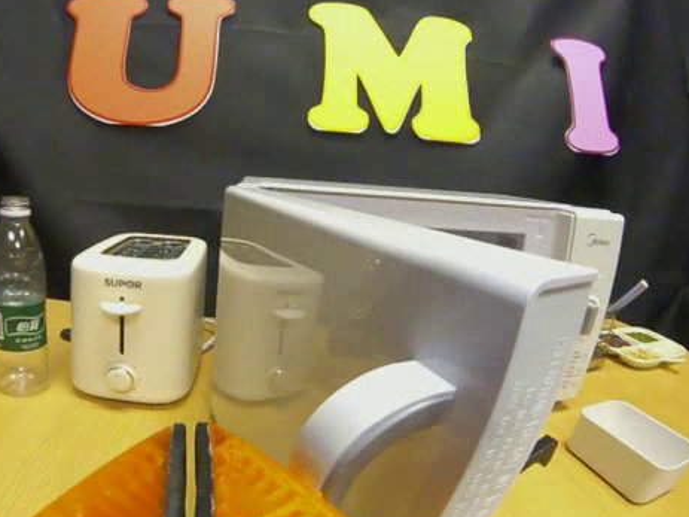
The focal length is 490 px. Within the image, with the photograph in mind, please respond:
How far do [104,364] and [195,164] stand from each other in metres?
0.460

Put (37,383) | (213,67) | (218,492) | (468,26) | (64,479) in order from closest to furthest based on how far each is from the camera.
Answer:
1. (218,492)
2. (64,479)
3. (37,383)
4. (213,67)
5. (468,26)

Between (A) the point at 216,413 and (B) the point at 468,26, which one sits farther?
(B) the point at 468,26

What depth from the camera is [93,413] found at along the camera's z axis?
1.186ft

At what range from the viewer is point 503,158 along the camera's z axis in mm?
859

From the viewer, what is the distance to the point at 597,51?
2.852 ft

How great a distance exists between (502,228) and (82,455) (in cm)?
40.8

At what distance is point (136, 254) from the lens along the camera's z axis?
0.419 m

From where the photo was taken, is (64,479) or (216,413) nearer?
(64,479)

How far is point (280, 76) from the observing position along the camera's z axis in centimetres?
75.6

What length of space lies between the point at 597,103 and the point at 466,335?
0.996m

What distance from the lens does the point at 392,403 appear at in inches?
4.88

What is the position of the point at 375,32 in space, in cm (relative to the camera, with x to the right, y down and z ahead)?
(8.1, -46.0, 78.5)

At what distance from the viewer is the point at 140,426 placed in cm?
36.1

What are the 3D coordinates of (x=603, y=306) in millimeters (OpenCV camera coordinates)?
(279, 61, 450)

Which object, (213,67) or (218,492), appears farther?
(213,67)

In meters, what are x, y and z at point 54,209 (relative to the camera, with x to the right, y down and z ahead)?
(-0.466, -0.086, 0.663)

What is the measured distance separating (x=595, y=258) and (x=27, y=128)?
820 millimetres

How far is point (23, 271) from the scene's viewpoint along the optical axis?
33.5 cm

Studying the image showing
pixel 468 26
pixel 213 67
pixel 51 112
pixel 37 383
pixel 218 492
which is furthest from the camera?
pixel 468 26

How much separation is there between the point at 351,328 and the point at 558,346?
0.271 feet

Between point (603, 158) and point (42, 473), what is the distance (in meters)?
1.092

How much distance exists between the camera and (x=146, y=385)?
15.53 inches
